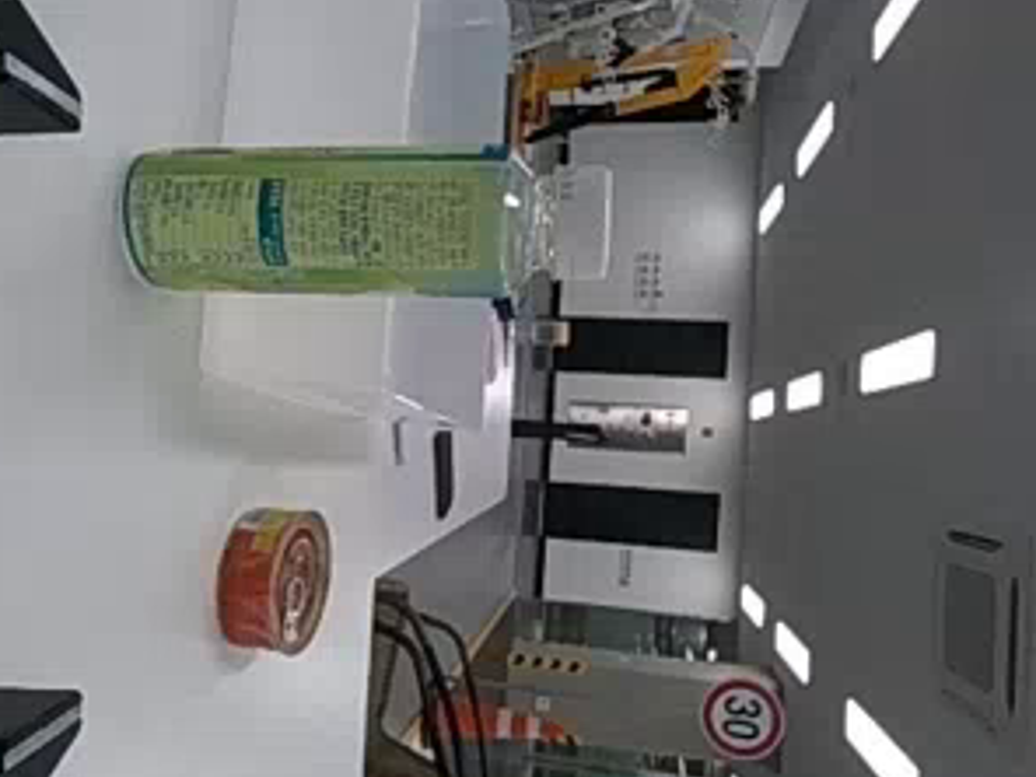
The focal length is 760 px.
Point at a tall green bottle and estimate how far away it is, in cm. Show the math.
Location: (320, 218)
Edge pixels: (322, 148), (322, 292)
Size in the image = 292 - 148 = 144 px
Physical size ≈ 4.9 cm
Distance from the camera = focal length · physical size / size in the image = 760 · 4.9 / 144 = 25.9 cm
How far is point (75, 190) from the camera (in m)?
0.253
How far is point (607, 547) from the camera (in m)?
6.649
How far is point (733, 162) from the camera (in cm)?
666.4
